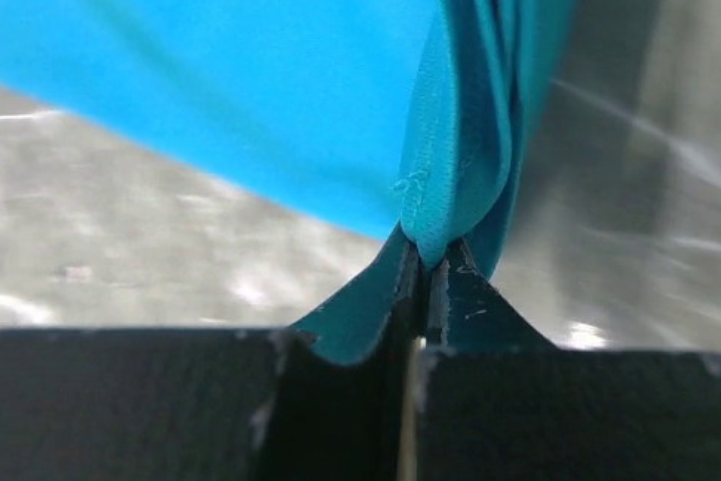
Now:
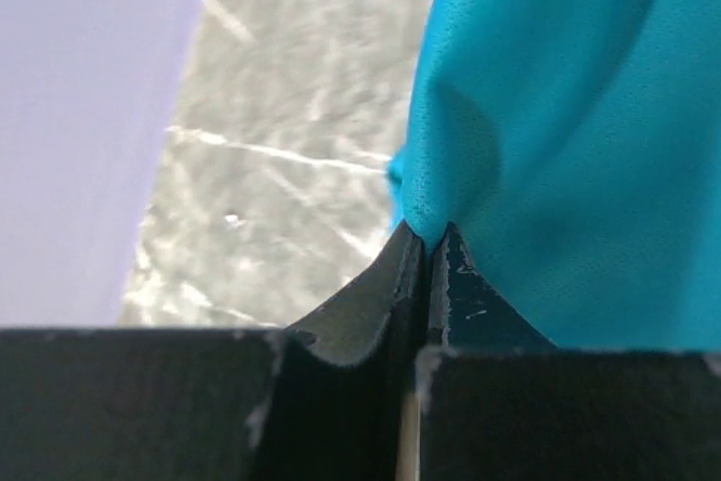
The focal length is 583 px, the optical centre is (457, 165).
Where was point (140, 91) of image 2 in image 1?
out of view
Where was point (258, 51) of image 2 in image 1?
out of view
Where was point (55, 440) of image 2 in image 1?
on the gripper
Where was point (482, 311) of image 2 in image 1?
on the gripper
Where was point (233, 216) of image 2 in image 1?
out of view
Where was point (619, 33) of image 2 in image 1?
out of view
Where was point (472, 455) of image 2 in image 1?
on the gripper
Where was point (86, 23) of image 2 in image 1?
out of view
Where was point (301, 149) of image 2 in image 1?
out of view
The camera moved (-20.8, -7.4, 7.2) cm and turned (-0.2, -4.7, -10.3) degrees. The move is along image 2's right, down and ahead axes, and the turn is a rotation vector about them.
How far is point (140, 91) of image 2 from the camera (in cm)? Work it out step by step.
Match in image 1: out of view, so can't triangulate
Depth ≈ 37.8 cm
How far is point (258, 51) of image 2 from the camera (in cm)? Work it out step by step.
Match in image 1: out of view, so can't triangulate
Depth ≈ 35.4 cm
